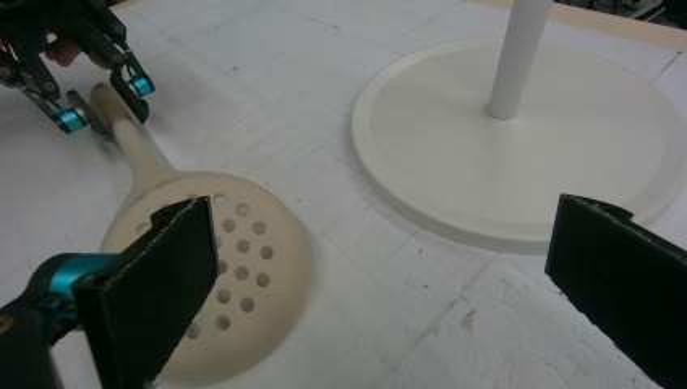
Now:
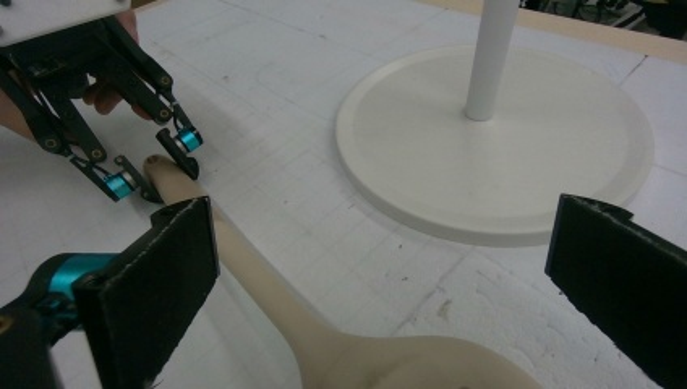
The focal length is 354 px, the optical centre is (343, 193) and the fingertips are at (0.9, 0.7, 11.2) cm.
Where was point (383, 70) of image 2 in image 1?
[401, 62]
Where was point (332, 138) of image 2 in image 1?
[348, 134]
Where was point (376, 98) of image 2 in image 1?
[394, 92]
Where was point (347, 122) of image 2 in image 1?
[363, 117]
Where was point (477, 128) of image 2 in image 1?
[500, 127]
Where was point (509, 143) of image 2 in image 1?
[535, 144]
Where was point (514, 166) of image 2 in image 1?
[540, 168]
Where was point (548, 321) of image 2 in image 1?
[580, 336]
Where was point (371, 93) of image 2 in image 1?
[389, 86]
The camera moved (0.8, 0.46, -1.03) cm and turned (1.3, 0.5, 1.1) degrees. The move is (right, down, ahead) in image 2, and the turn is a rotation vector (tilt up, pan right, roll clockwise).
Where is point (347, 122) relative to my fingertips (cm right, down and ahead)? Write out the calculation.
In image 1: (363, 117)
Lens distortion: small
Corrected for the turn = (363, 117) rotated by (-1.3, -0.5, -1.1) degrees = (358, 125)
Parallax in x = 358 - 347 = 11 px
Pixels from centre = 358 - 343 = 15 px
Depth = (focal length * move right - pixels from centre * move ahead) / parallax = (354 * 0.8 - 15 * (-1.03)) / 11 = (283.2 - (-15.45)) / 11 = 298.65 / 11 = 27.1 cm
Right of the camera = (x - centre x) * depth / focal length = (347 - 343) * 27.1 / 354 = 0.3 cm
Down from the camera = (y - centre y) * depth / focal length = (122 - 193) * 27.1 / 354 = -5.4 cm
From the fingertips = (right, down, depth) - fingertips = (0.3, -5.4, 27.1) - (0.9, 0.7, 11.2) = (-0.6, -6.1, 15.9) cm
Would the fingertips close on that exact spot? no
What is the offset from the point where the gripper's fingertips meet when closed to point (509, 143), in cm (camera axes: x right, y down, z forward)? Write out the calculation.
In image 1: (535, 144)
Lens distortion: small
Corrected for the turn = (535, 144) rotated by (-1.3, -0.5, -1.1) degrees = (530, 149)
Parallax in x = 530 - 509 = 21 px
Pixels from centre = 530 - 343 = 187 px
Depth = (focal length * move right - pixels from centre * move ahead) / parallax = (354 * 0.8 - 187 * (-1.03)) / 21 = (283.2 - (-192.61)) / 21 = 475.81 / 21 = 22.7 cm
Right of the camera ~ 10.8 cm
Down from the camera ~ -3.3 cm
From the fingertips = (right, down, depth) - fingertips = (10.8, -3.3, 22.7) - (0.9, 0.7, 11.2) = (9.9, -4.0, 11.5) cm
Would the fingertips close on that exact spot? no
